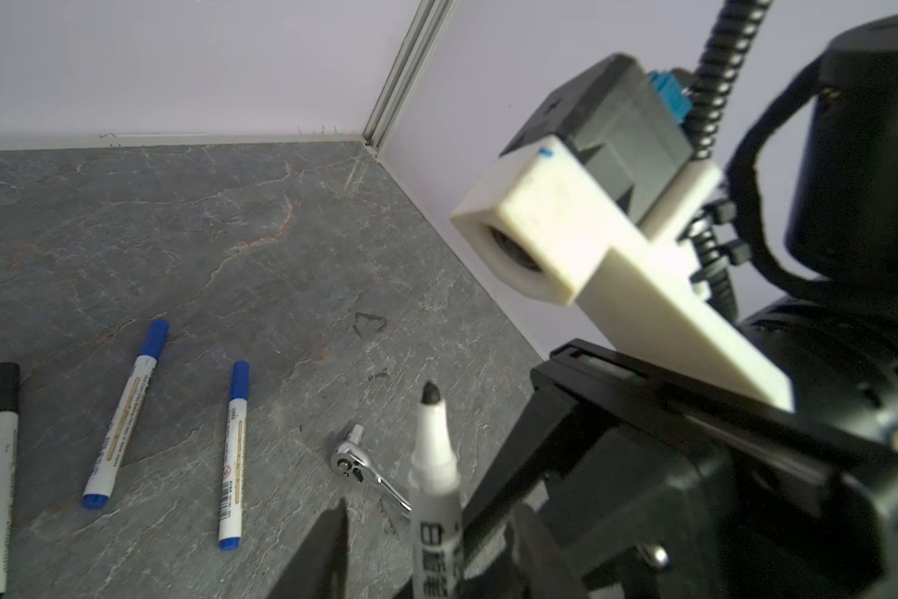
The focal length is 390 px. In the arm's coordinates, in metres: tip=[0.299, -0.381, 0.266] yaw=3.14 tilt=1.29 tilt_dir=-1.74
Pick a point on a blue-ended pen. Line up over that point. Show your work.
Blue-ended pen: pixel (100, 484)
Spot straight below the gripper: (416, 535)
Offset right in the image ≈ -0.102 m
Offset up in the image ≈ 0.074 m
Image right, in the arm's axes = (cos(yaw), sin(yaw)) = (cos(3.14), sin(3.14)) = (-1.000, 0.002)
Image up, in the arm's axes = (-sin(yaw), cos(yaw)) = (-0.002, -1.000)
Move = offset right × image right + offset up × image up = -0.102 × (-1.000, 0.002) + 0.074 × (-0.002, -1.000) = (0.102, -0.074) m
Target = tip + move = (0.299, -0.381) + (0.102, -0.074) = (0.401, -0.455) m
Length of the move = √(0.102² + (-0.074)²) = 0.126 m
Lined up before the move (within 0.02 m)? 0.126 ≥ 0.02, so no
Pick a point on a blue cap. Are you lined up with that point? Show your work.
Blue cap: pixel (158, 330)
Spot straight below the gripper: (416, 535)
Offset right in the image ≈ -0.116 m
Offset up in the image ≈ 0.189 m
Image right, in the arm's axes = (cos(yaw), sin(yaw)) = (cos(3.14), sin(3.14)) = (-1.000, 0.002)
Image up, in the arm's axes = (-sin(yaw), cos(yaw)) = (-0.002, -1.000)
Move = offset right × image right + offset up × image up = -0.116 × (-1.000, 0.002) + 0.189 × (-0.002, -1.000) = (0.116, -0.189) m
Target = tip + move = (0.299, -0.381) + (0.116, -0.189) = (0.415, -0.570) m
Length of the move = √(0.116² + (-0.189)²) = 0.222 m
Lined up (within 0.02 m)? 0.222 ≥ 0.02, so no
